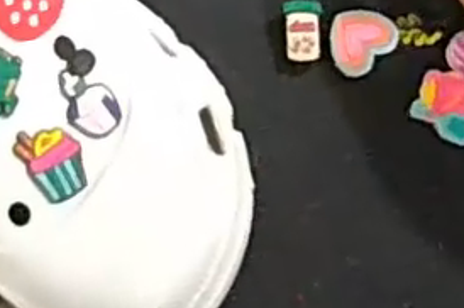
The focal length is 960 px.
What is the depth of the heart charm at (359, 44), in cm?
40.9
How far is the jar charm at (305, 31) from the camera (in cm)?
40.9
